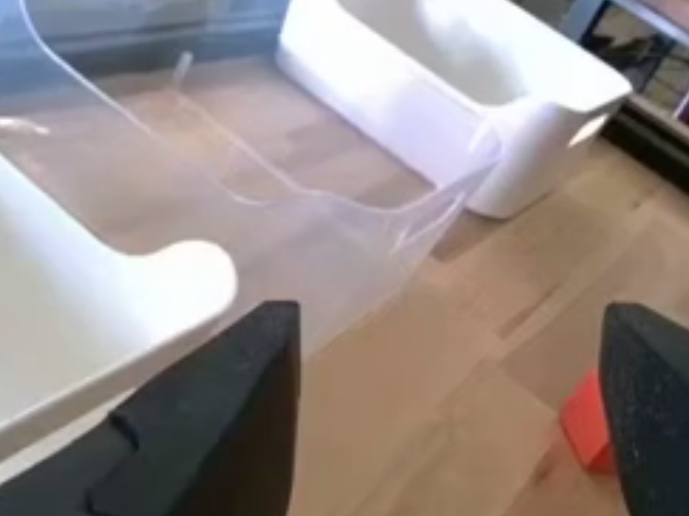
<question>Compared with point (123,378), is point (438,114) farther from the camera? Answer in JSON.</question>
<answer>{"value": true}</answer>
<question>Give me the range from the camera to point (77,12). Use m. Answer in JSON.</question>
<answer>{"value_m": 0.403}</answer>
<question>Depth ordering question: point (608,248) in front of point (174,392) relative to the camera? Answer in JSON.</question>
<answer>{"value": false}</answer>
